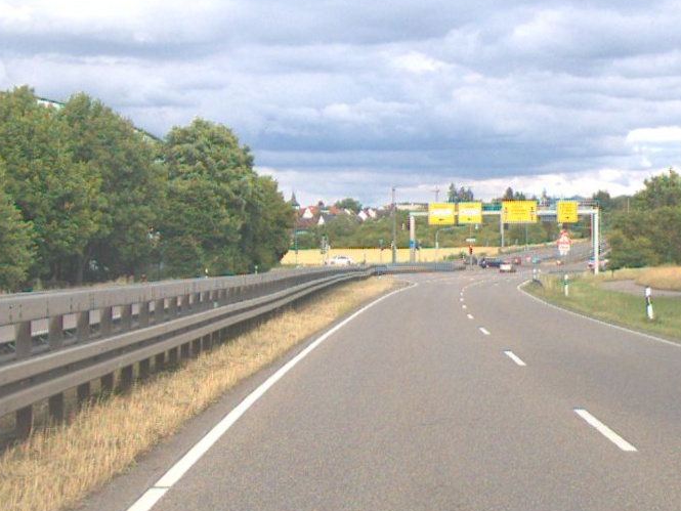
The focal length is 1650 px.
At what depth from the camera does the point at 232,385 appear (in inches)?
789

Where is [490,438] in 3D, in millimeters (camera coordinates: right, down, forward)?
(1309, 1533, 14435)

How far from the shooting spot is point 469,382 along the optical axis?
2148cm

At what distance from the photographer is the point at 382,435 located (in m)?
14.8

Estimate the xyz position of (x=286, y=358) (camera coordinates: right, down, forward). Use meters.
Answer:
(-0.87, 1.59, 26.70)

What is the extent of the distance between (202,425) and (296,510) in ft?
17.9

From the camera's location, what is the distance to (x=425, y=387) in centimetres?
2059

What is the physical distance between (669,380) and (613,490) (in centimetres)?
1122

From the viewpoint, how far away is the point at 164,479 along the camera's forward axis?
1171cm

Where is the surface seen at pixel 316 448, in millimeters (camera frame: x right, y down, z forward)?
(-191, 1527, 13770)

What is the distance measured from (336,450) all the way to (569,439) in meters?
2.13

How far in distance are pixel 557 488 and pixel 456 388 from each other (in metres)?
8.85

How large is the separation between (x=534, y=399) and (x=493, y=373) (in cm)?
487

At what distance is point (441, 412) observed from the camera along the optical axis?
56.0 feet

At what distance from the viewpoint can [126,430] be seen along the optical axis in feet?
45.5

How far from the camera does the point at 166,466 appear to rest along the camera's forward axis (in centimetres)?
1242

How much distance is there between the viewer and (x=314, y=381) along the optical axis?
2154 centimetres
